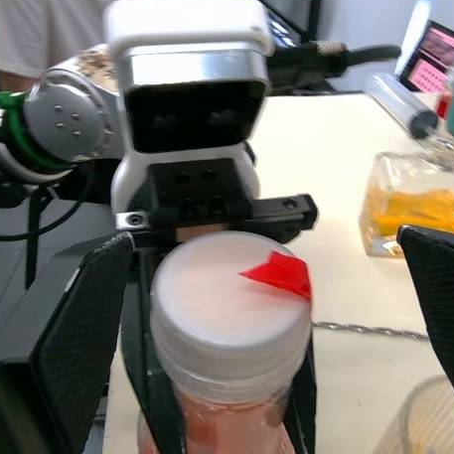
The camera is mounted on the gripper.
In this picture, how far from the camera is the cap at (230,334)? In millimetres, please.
~80 mm.
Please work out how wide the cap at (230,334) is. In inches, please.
~1.5 in.
